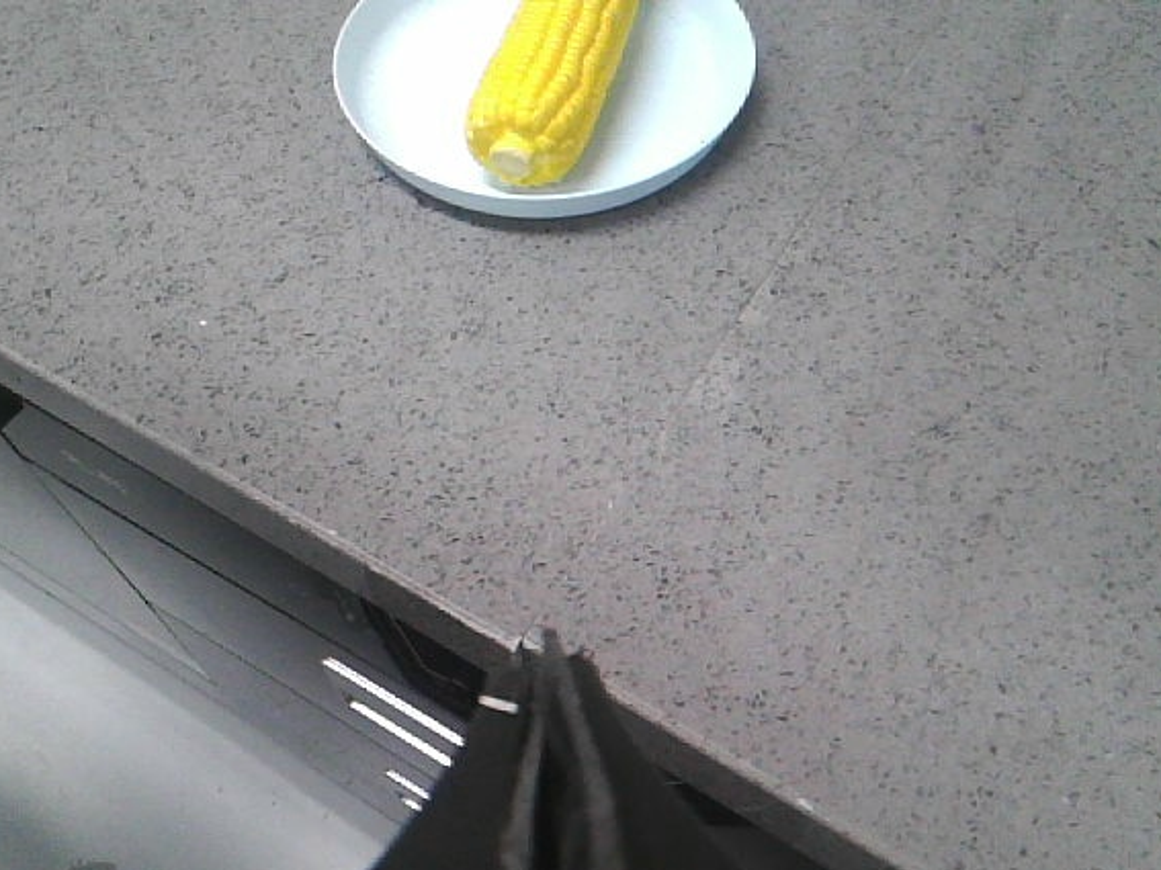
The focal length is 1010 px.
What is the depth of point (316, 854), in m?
1.114
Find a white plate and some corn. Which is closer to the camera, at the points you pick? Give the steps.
White plate: pixel (408, 56), depth ≈ 46.8 cm
Corn: pixel (537, 103), depth ≈ 38.6 cm
Depths: 38.6 < 46.8
Closer: corn
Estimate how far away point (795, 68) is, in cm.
46.3
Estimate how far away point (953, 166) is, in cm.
42.7
